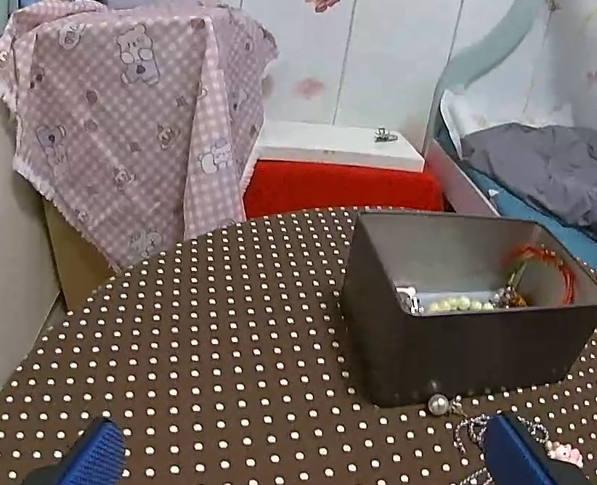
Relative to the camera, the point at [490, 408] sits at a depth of 228 mm.
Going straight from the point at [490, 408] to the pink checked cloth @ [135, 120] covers 875 mm.
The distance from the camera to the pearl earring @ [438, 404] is 219 mm.
